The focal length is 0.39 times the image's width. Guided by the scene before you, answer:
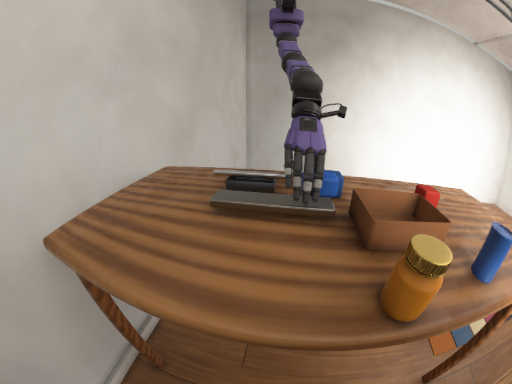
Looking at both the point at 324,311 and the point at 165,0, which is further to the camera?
the point at 165,0

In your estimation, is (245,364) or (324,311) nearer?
(324,311)

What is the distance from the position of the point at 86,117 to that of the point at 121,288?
55.8cm

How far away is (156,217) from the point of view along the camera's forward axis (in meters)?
0.390

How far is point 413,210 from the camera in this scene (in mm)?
370

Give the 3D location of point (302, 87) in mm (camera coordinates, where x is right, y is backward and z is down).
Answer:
(101, -384, -227)

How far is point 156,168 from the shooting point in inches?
33.62

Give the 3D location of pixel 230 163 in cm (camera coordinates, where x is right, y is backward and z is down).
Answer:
(-25.4, -195.8, -28.3)

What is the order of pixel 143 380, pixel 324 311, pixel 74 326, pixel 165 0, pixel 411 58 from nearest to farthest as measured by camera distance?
pixel 324 311
pixel 74 326
pixel 143 380
pixel 165 0
pixel 411 58

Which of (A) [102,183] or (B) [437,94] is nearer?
(A) [102,183]

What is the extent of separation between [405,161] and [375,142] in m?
0.550

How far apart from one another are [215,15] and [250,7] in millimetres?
1198

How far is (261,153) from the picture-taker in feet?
8.309

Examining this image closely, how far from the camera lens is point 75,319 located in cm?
36.4

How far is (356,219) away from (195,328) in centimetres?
32.3

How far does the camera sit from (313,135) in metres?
0.340

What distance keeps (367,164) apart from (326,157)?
1.874 ft

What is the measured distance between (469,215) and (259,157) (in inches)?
92.41

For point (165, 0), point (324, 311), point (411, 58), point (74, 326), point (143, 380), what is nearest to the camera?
point (324, 311)

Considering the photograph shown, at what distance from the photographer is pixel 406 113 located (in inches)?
75.51

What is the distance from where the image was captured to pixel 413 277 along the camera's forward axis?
144mm

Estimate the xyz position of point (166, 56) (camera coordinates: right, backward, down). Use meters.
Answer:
(-0.444, -0.759, -0.672)

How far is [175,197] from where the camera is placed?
0.488 m
